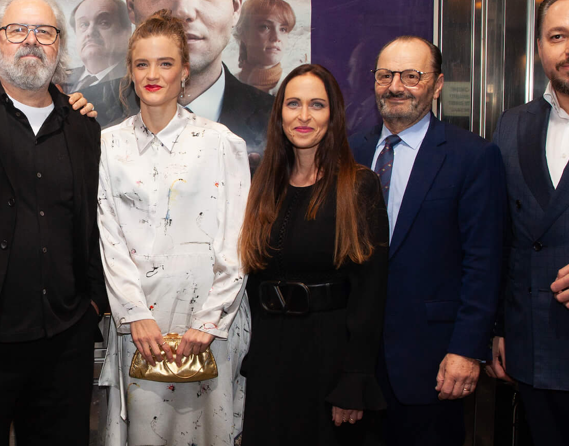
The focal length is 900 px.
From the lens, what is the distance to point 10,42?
8.76ft

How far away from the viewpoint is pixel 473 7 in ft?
12.5

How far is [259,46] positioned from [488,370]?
1510mm

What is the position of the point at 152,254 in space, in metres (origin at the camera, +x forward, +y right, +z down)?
(2.71, -0.40, 0.10)

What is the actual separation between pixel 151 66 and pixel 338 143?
0.62 meters

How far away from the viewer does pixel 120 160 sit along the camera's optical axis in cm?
274

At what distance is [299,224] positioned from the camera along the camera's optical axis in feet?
8.33

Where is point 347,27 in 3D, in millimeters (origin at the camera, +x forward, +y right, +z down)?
(3651, 245, -774)

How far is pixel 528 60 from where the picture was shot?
12.5 feet

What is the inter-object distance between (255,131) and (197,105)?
25 centimetres

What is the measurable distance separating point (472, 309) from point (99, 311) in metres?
1.13

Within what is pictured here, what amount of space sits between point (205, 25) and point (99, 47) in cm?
42

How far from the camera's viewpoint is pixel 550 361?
2640 mm

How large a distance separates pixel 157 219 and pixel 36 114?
0.50 metres

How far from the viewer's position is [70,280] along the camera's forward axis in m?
2.66

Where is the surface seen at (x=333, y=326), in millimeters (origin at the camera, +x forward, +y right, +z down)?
(2498, 135, 288)

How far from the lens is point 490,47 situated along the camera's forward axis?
151 inches

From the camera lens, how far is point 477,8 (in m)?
3.83
